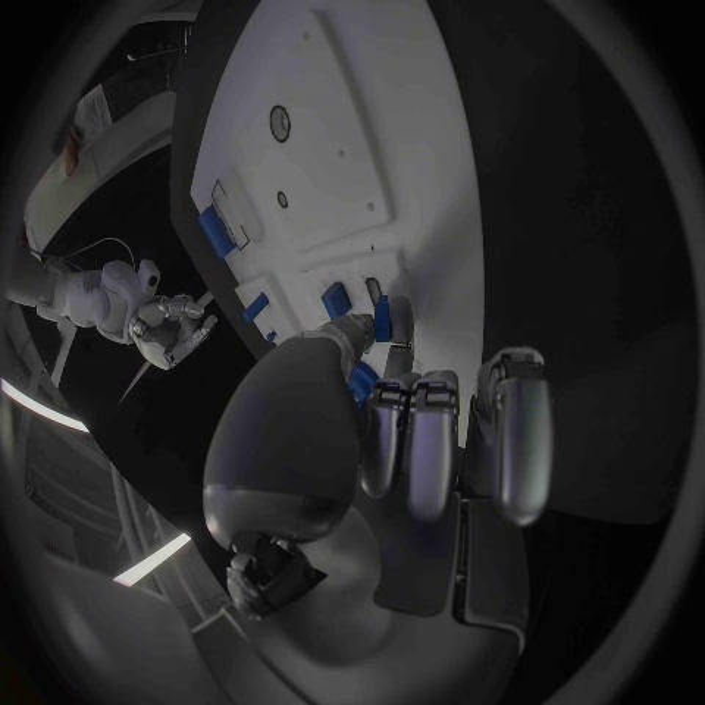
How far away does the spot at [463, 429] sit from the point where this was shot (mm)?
Around 198 mm.
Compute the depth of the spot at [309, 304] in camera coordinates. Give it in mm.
Around 233 mm.
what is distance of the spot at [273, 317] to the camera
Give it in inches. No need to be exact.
Around 11 in.
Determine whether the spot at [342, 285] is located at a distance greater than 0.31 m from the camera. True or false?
False.
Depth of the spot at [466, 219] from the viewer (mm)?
Around 91 mm.
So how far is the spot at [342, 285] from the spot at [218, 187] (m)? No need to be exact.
Around 0.17 m.
